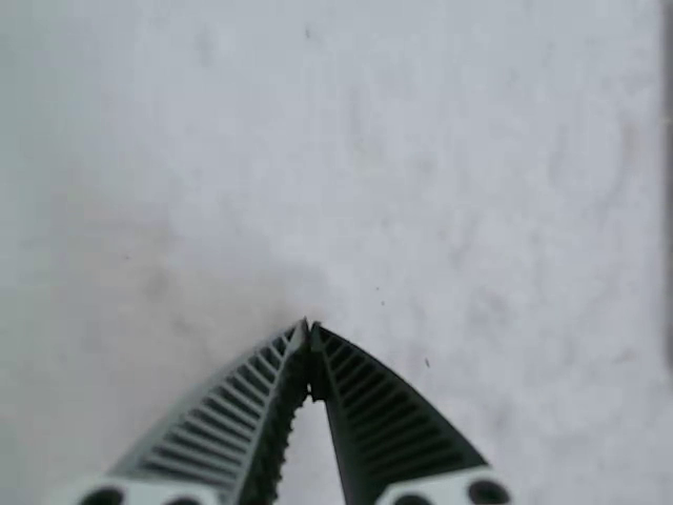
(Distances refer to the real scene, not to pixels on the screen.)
How far does point (124, 217) sit from point (564, 442)?

Approx. 5.4 inches.

What depth would a depth sensor at the camera report for point (564, 442)?

Approx. 5.2 inches.

What's the 3D distance point (222, 42) to point (65, 255)?

Approx. 2.9 inches.

From point (517, 483), how far is point (230, 314)?

Approx. 3.7 inches.

What's the depth to point (230, 314)?

Approx. 5.3 inches.

What's the range from the camera to point (124, 217)?

Approx. 5.3 inches.

From where this photo was taken, how far away is point (517, 483)?

Approx. 5.2 inches.

